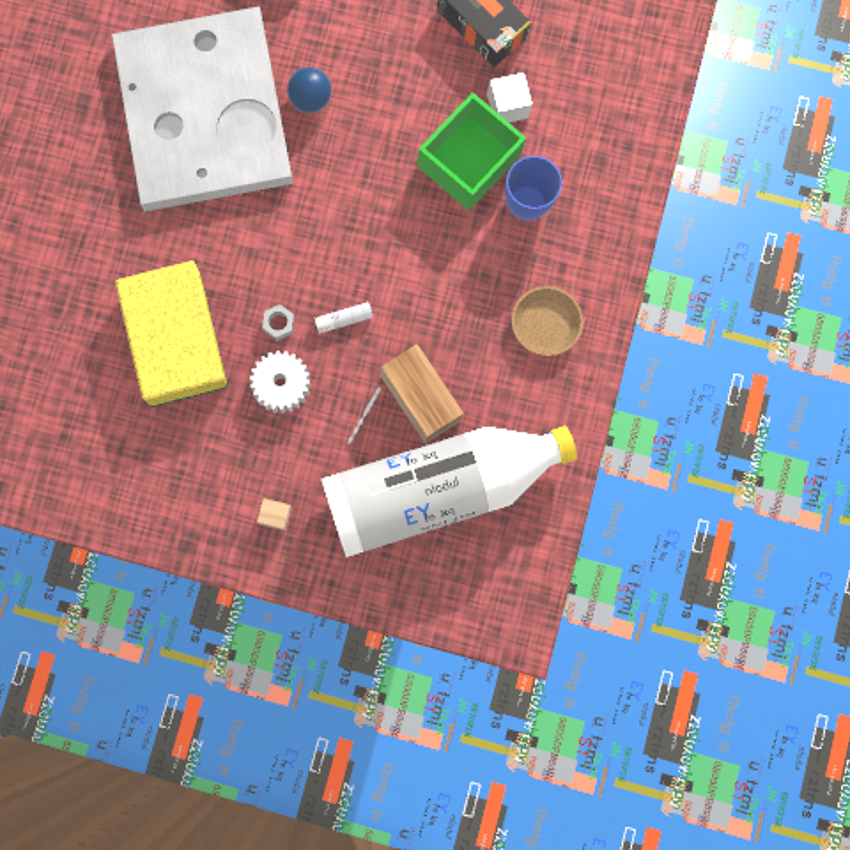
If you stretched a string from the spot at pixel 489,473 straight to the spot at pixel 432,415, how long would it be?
~7.3 cm

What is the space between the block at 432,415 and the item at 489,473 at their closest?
~0.6 cm

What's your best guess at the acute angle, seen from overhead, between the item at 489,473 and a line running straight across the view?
~18°

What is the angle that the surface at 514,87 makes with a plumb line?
~90°

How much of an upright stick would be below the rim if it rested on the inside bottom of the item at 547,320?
~1.0 cm

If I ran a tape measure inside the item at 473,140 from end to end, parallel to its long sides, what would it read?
~6.2 cm

